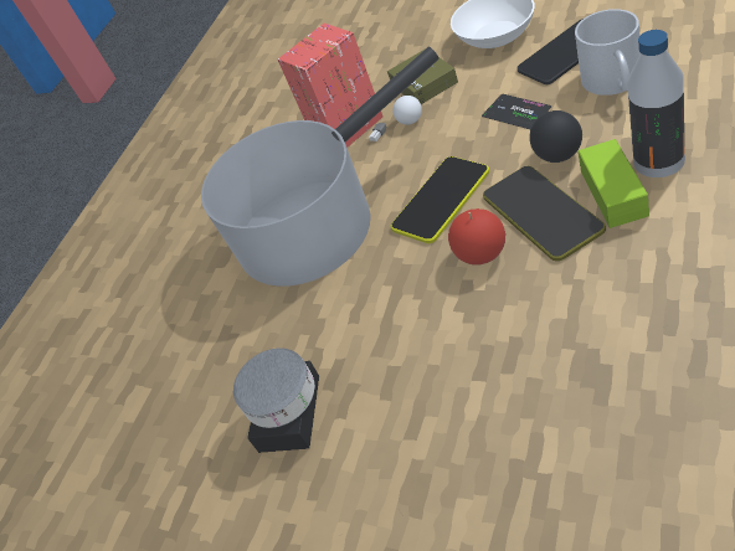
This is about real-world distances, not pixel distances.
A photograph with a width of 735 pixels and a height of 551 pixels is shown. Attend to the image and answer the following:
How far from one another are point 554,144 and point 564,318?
0.242m

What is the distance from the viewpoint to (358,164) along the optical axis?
1.172 meters

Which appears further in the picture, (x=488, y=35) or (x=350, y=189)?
(x=488, y=35)

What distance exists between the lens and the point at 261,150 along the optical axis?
1117mm

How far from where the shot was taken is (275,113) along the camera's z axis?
132.4 cm

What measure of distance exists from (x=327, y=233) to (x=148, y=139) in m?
0.541

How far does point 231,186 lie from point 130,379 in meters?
0.292

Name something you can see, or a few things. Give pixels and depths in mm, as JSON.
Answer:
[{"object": "phone", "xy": [440, 199], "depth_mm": 1060}, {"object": "bottle", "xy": [657, 108], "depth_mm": 905}, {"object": "ball", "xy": [555, 135], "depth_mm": 1003}]

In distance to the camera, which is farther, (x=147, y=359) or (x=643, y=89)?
(x=147, y=359)

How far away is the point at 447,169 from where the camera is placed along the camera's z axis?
109.4cm

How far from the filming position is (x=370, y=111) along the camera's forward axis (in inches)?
41.15

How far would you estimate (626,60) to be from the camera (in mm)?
1068

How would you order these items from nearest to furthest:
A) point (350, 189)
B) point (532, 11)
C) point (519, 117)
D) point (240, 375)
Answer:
point (240, 375) → point (350, 189) → point (519, 117) → point (532, 11)

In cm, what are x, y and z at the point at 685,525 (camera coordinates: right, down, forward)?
(27.8, 21.9, 71.0)

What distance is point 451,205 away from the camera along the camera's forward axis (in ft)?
3.432

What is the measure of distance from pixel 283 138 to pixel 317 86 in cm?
8.8

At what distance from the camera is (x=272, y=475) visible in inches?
34.18

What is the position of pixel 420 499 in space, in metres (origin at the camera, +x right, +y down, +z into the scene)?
(0.052, 0.221, 0.800)
